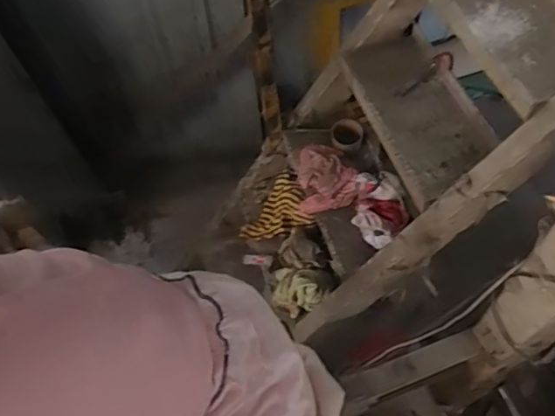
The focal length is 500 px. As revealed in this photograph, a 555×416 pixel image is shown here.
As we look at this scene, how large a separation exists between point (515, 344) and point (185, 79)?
1633 millimetres

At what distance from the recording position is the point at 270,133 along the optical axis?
1384 millimetres

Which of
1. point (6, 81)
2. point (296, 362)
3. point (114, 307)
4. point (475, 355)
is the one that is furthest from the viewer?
point (6, 81)

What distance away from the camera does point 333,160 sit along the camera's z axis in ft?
4.094

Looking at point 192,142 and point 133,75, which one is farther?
point 192,142

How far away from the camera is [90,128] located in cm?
174.9

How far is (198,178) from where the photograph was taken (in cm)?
249.2

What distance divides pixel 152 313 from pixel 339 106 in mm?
1171

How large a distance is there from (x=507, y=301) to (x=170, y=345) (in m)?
0.888

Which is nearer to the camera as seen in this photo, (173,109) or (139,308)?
(139,308)

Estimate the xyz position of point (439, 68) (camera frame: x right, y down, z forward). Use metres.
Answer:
(0.376, -0.324, 1.121)

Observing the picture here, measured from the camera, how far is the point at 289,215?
1407mm

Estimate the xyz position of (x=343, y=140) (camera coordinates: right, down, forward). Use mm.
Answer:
(174, -179, 1304)

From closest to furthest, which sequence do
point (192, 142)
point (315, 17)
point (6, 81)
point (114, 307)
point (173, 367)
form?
point (114, 307), point (173, 367), point (6, 81), point (315, 17), point (192, 142)

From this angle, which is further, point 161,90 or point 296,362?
point 161,90

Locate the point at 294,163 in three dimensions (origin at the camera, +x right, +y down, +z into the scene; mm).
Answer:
(46, -120, 1351)

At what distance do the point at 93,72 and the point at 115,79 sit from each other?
67 mm

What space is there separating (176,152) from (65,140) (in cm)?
66.6

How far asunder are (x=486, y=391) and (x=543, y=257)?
95.4 centimetres

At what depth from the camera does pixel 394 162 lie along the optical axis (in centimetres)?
108.2

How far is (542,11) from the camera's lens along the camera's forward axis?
0.931m

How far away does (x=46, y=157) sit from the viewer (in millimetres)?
1856

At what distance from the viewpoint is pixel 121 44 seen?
1.981 metres
